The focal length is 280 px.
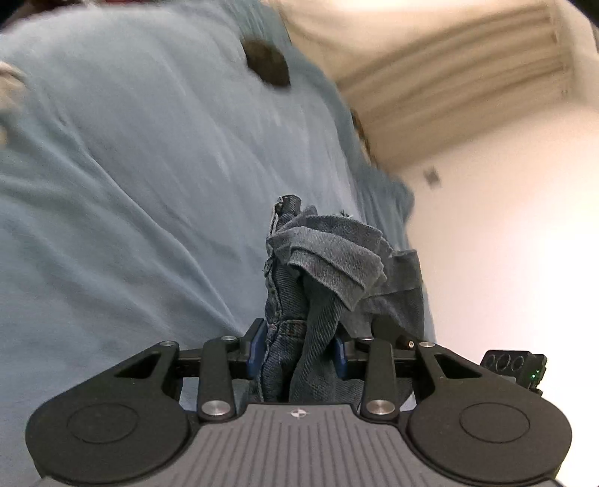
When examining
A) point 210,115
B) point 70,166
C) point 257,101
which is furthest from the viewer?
point 257,101

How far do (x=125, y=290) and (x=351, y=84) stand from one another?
170.9cm

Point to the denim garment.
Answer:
(330, 270)

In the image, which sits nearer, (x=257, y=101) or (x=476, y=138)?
(x=257, y=101)

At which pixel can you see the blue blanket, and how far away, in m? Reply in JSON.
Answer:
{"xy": [131, 169], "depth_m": 0.288}

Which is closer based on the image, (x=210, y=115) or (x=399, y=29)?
(x=210, y=115)

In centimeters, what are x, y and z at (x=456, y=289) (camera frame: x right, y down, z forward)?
(76.6, 14.6, 123.5)

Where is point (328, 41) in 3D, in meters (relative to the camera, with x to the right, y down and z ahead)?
(0.159, -1.264, 1.263)

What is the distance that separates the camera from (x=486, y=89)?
1.302 meters

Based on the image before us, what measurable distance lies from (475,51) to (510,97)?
1.447ft

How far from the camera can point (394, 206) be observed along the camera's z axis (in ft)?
4.970

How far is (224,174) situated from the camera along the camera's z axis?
44.4 cm

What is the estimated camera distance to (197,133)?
42.3 cm

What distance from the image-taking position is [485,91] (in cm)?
131.5

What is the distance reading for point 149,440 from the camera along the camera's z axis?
4.7cm

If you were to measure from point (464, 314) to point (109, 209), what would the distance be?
1357mm

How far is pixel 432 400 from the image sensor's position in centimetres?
6.1

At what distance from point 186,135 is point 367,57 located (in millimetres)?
1473

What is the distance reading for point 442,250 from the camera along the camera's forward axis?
1393mm
